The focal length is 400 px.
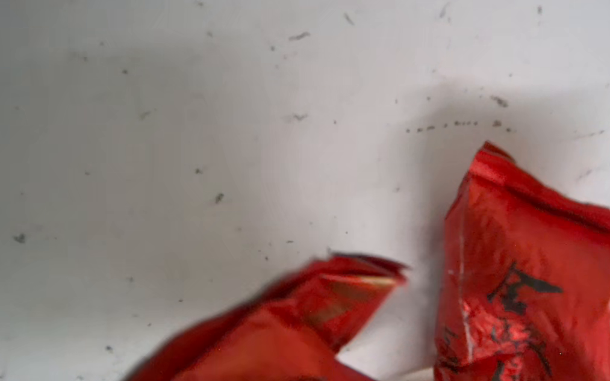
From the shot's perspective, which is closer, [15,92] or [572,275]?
[572,275]

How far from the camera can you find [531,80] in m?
0.117

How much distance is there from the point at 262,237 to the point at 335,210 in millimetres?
22

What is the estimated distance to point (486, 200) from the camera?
9.7 centimetres

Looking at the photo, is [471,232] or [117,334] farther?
[117,334]

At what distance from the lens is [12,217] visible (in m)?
0.112

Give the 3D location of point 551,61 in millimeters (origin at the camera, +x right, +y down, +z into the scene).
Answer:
(73, -35, 117)

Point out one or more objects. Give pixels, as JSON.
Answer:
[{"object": "red foil tea bag", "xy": [267, 369]}]

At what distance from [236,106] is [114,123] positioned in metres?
0.030

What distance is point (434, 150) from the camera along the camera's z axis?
11.8 centimetres

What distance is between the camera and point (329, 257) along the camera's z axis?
12.0 cm

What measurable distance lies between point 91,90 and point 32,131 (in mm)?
17

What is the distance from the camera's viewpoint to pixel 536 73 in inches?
4.60

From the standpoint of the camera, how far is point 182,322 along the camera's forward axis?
11.9 centimetres

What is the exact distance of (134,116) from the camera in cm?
11.1

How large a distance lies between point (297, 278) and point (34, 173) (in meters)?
0.071

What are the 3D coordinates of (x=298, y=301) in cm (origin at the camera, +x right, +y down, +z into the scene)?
(-0.2, 3.1, 11.7)
